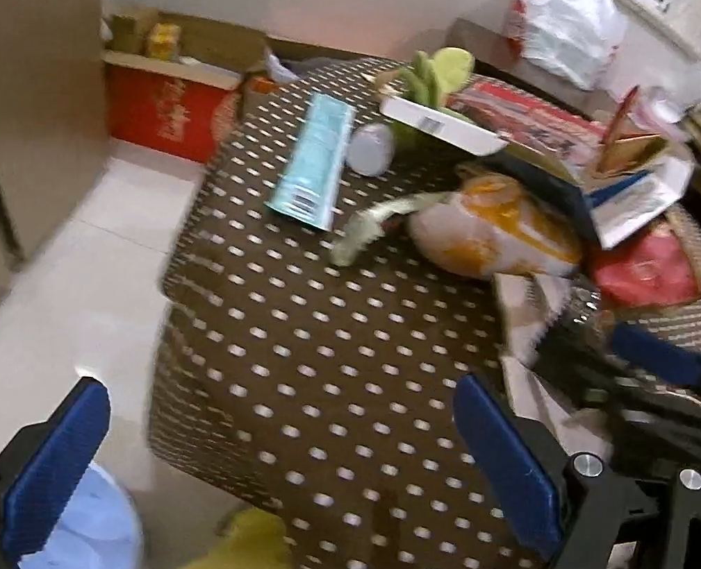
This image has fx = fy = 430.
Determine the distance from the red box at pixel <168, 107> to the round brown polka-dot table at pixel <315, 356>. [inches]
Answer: about 46.7 in
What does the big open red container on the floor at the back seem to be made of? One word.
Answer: cardboard
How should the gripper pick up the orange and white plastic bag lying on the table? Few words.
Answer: gently, without tearing the plastic
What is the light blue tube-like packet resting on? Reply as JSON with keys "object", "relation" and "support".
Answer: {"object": "light blue packet", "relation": "on", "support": "table"}
